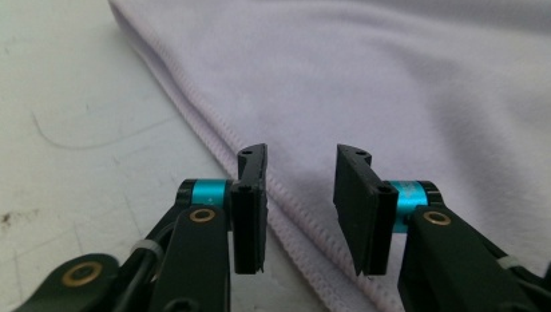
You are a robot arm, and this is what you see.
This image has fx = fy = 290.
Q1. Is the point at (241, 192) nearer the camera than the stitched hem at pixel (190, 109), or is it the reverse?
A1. the point at (241, 192)

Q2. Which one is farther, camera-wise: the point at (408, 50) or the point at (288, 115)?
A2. the point at (408, 50)

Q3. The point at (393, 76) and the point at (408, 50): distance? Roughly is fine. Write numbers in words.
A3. one inch

